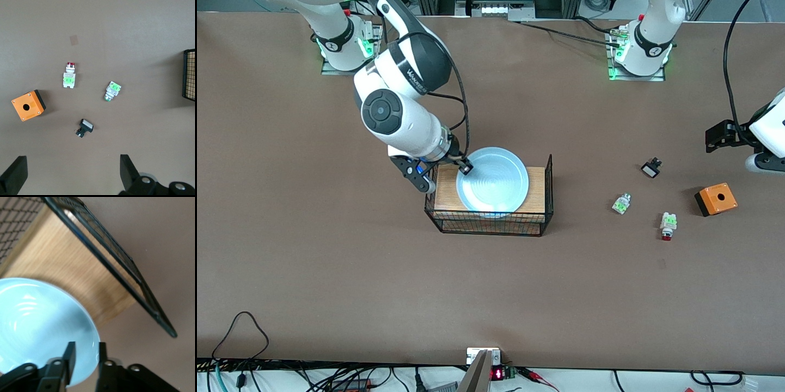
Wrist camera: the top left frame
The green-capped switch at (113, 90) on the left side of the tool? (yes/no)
no
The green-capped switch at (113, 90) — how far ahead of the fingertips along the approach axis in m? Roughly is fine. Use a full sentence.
To be level with the green-capped switch at (113, 90), the gripper must still advance 0.36 metres.
